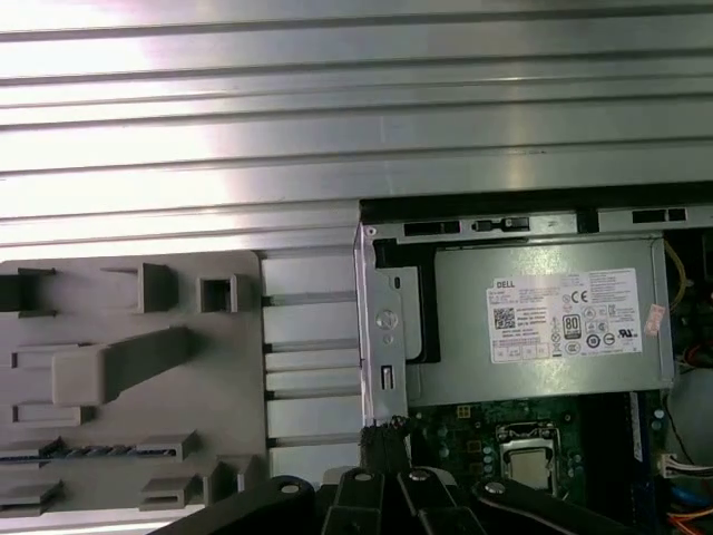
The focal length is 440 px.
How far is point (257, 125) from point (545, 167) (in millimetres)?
250

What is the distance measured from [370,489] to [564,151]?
0.365 metres

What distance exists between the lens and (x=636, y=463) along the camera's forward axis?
34.4cm

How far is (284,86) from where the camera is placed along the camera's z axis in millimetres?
377

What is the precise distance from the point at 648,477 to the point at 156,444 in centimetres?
37.9

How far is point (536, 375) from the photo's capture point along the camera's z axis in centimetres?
21.9

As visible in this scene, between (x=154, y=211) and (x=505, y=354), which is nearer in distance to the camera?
(x=505, y=354)

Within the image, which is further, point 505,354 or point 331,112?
point 331,112

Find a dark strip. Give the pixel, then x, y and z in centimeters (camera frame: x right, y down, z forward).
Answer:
(95, 450), at (-20.6, 14.1, 34.7)

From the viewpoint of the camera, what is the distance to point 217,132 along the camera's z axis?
0.375 meters

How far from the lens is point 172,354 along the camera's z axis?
339 millimetres

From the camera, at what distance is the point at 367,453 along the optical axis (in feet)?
0.465

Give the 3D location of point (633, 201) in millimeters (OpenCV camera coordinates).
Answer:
(135, -35, 212)

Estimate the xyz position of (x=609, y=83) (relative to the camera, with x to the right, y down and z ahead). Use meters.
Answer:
(0.224, -0.167, 0.383)

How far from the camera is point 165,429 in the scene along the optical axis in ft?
1.186

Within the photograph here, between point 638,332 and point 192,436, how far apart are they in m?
0.326

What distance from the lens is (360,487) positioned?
105 millimetres

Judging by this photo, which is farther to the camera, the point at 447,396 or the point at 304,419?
the point at 304,419
